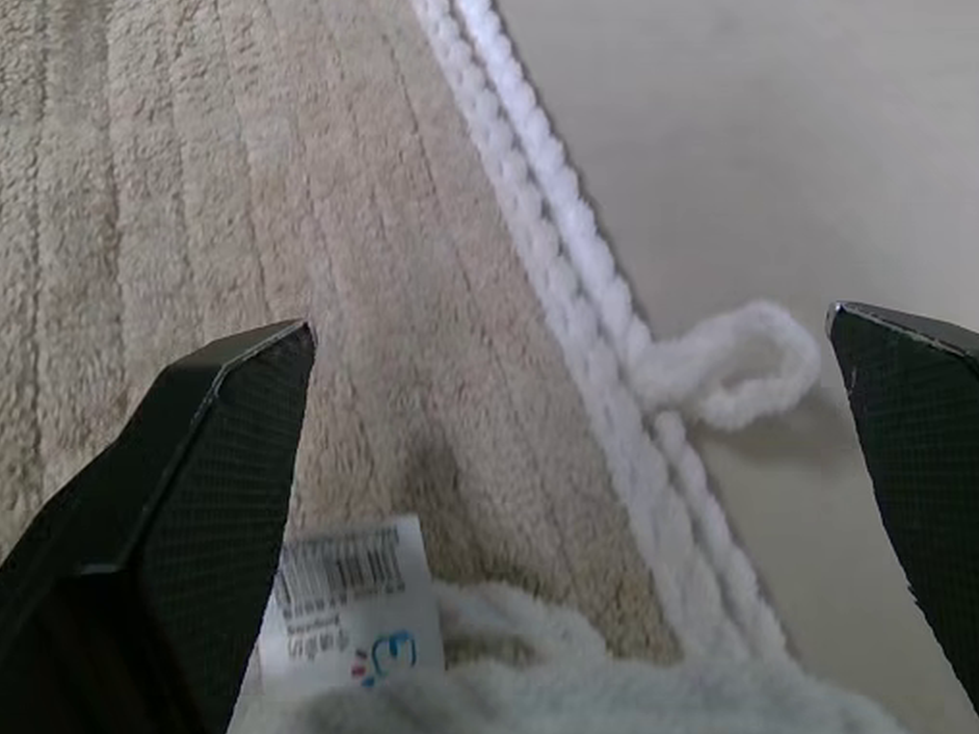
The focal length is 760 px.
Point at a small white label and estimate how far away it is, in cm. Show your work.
Position in the image: (351, 600)
Opposite edges: (316, 536), (350, 687)
Span in pixels = √((350 − 316)² + (687 − 536)²) = 155 px
Actual span ≈ 2.0 cm
Distance from the camera = focal length × actual span / span in pixels = 760 × 2.0 / 155 = 9.8 cm
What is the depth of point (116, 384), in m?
0.127
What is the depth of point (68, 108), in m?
0.161
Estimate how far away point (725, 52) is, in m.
0.206
